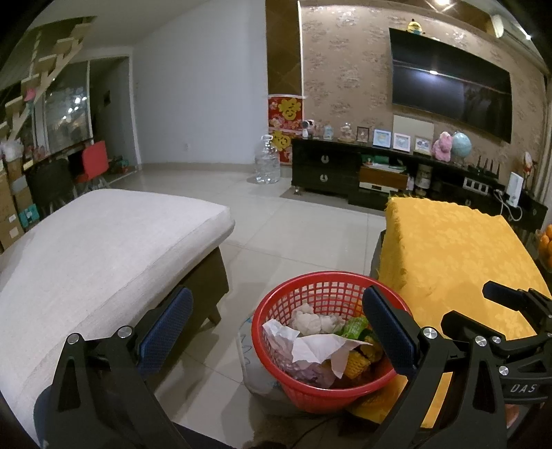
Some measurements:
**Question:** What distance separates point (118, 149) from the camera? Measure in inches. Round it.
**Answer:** Around 117 in.

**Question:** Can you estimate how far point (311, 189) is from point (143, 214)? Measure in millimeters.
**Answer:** Around 1402 mm.

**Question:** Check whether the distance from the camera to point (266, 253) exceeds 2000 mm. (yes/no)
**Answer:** No.

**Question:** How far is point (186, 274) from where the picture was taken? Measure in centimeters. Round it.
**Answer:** Around 42 cm.

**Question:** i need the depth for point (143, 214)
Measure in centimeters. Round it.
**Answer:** Around 45 cm.

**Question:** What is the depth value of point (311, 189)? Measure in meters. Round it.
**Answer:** Around 1.68 m.

